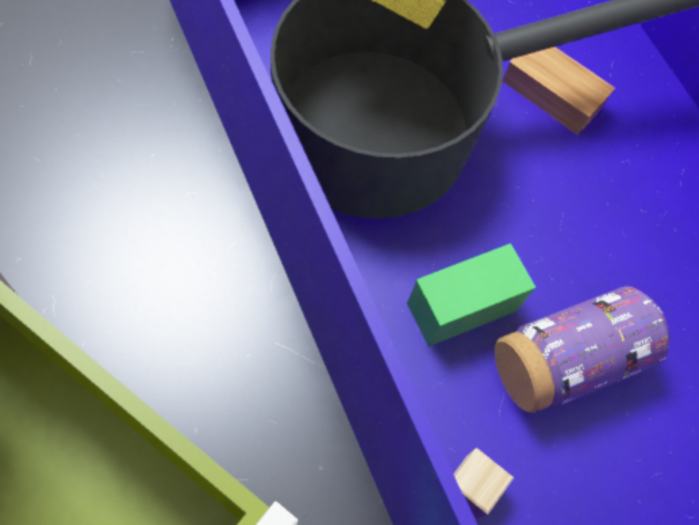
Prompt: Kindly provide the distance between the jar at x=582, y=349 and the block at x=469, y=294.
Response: 8.3 centimeters

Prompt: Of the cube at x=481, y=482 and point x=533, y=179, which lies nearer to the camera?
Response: The cube at x=481, y=482

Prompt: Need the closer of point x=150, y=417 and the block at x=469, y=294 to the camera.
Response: Point x=150, y=417

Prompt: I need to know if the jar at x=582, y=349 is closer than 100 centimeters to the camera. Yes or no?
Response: Yes

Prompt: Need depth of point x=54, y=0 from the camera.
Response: 69.1 centimeters

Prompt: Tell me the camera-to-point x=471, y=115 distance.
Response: 65.0 centimeters

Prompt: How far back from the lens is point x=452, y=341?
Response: 58.9 centimeters

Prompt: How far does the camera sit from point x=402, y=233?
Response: 62.3 centimeters

